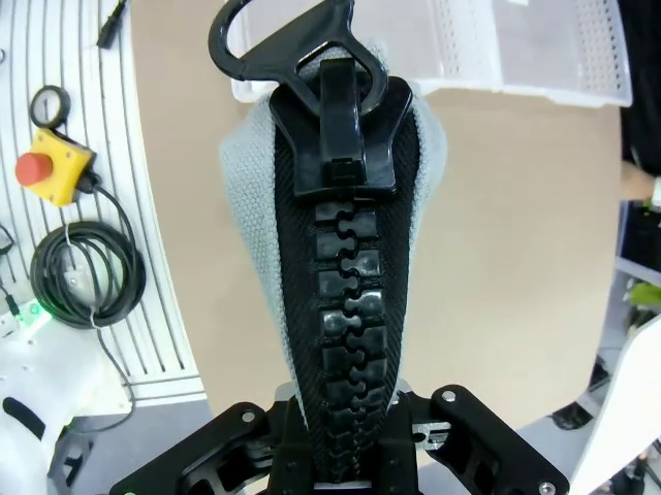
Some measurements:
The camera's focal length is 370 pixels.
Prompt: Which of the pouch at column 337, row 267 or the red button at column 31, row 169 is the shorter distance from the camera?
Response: The pouch, by the look of it.

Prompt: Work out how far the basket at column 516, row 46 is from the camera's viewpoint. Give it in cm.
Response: It's roughly 33.7 cm from the lens.

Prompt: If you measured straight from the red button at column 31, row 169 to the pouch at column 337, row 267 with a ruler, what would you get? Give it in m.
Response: Just about 0.408 m.

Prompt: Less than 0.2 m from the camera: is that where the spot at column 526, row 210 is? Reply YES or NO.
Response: NO

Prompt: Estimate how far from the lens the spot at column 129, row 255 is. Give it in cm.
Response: About 42.7 cm.

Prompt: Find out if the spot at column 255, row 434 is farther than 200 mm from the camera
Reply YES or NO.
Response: NO

